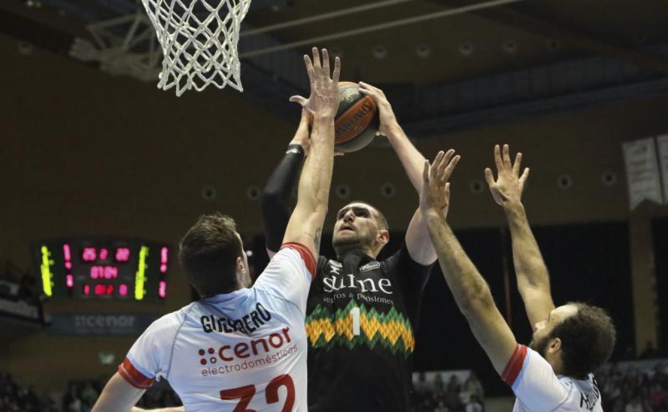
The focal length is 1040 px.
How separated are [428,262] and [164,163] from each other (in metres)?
15.1

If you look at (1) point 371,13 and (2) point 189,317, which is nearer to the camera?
(2) point 189,317

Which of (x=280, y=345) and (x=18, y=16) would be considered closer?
(x=280, y=345)

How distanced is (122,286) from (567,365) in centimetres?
1484

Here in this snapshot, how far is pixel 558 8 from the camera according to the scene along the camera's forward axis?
16.1 meters

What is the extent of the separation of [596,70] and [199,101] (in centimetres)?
715

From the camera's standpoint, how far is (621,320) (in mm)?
18375

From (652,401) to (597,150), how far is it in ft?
17.1

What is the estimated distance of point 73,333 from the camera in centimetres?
1852

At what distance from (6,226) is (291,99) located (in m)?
15.3

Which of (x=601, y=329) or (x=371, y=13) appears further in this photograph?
(x=371, y=13)

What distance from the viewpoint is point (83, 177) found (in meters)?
18.8

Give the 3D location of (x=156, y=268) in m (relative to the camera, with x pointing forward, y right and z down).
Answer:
(18.39, -3.15, 1.11)

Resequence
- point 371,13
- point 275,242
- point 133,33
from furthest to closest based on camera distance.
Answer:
point 371,13, point 133,33, point 275,242

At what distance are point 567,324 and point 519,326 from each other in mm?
14933

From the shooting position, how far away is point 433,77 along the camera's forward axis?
62.2 ft

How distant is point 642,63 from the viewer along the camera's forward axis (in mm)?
16766

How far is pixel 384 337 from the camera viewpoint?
4.21 meters

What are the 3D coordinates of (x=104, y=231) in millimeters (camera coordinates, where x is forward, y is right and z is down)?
(18656, -4134, 458)

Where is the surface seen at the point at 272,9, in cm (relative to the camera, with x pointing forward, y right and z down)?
(1616, -96, -307)

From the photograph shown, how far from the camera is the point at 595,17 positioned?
1647cm

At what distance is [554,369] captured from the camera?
12.5 feet

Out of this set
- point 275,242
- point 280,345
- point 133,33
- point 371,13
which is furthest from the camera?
point 371,13
